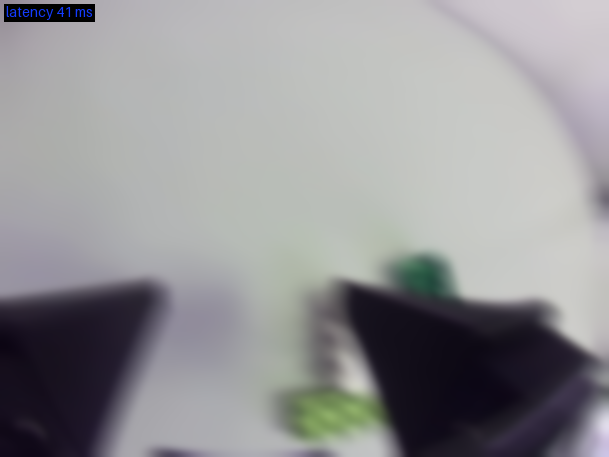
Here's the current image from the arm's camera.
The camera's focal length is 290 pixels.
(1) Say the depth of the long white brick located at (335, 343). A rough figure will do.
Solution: Looks like 168 mm.
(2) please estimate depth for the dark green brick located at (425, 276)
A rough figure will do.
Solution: It's roughly 196 mm from the lens.
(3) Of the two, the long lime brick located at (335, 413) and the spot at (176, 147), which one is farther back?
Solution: The spot at (176, 147), by depth.
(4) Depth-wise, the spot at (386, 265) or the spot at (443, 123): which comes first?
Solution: Should be the spot at (386, 265).
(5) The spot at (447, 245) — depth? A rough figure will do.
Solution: 227 mm.
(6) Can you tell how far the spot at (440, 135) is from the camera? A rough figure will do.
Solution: Around 264 mm.
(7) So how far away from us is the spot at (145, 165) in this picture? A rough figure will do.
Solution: I'd say 186 mm.
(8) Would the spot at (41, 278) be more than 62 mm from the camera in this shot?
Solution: Yes
